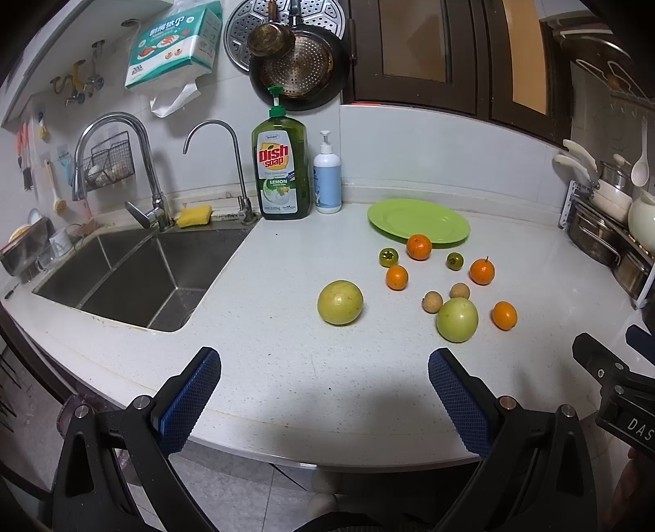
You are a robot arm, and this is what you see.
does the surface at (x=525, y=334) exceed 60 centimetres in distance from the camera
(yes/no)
No.
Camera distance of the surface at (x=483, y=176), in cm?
Around 52.6 centimetres.
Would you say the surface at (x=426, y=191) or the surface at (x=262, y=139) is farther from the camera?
The surface at (x=426, y=191).
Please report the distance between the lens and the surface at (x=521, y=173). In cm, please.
Around 49.2 centimetres.
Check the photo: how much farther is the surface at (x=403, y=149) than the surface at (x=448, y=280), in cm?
Around 18.2 centimetres.
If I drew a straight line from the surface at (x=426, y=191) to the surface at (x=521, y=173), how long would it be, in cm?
Around 30.9 centimetres.
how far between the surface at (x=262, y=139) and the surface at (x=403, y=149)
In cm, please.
Around 32.7 centimetres.
